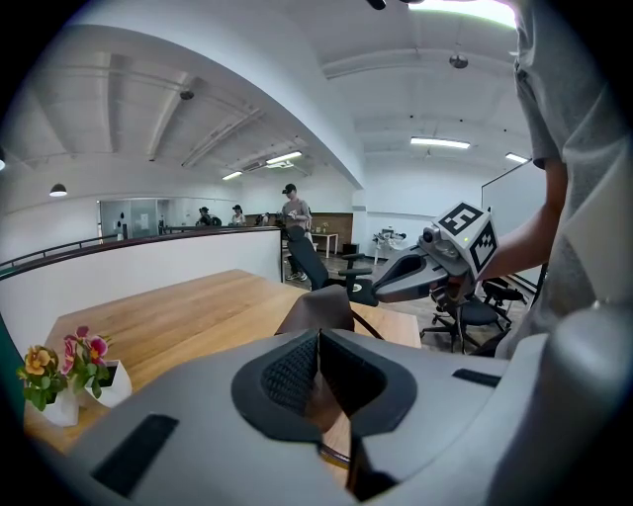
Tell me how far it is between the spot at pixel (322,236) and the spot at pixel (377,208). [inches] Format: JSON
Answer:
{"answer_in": 75.1}
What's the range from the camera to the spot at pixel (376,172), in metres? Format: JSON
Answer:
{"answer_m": 3.838}
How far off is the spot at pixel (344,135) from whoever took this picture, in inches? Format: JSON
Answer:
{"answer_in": 94.7}
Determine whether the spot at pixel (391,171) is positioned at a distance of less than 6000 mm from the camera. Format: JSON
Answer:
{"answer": true}
